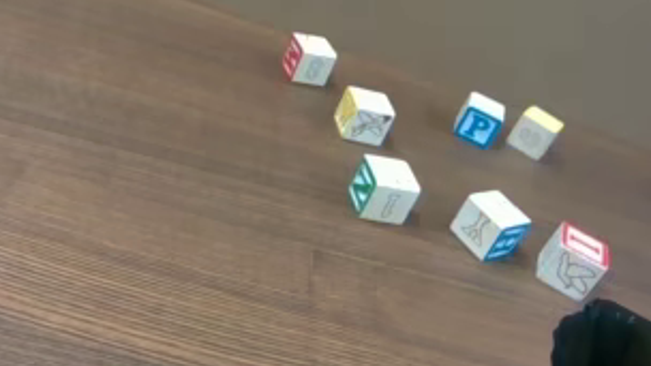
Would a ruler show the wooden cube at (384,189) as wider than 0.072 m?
Nope.
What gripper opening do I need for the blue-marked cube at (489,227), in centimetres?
4 cm.
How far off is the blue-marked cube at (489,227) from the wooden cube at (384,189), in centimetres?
7 cm.
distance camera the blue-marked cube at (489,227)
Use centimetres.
43 cm.
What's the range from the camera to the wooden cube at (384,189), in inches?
16 in.
